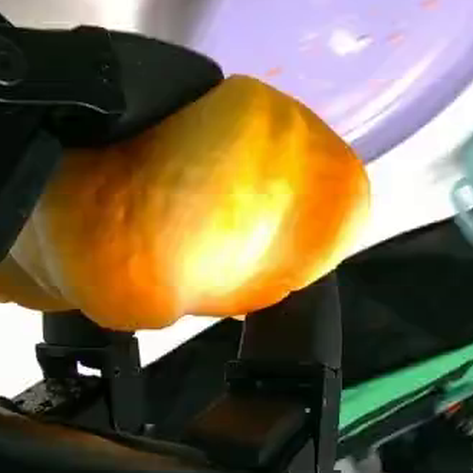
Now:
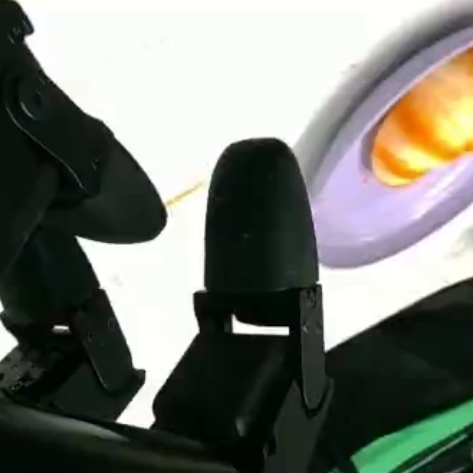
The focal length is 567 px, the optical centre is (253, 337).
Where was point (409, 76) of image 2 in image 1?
out of view
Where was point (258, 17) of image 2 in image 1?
out of view
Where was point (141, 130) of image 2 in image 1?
out of view
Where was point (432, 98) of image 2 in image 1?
out of view
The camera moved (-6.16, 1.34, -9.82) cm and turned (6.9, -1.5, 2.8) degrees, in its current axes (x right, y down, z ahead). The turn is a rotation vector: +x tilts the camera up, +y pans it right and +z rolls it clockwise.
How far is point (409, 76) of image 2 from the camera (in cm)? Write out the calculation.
Same point in image 1: out of view, so can't triangulate
Depth ≈ 28.1 cm
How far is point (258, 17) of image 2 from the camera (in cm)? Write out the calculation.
Same point in image 1: out of view, so can't triangulate
Depth ≈ 23.6 cm
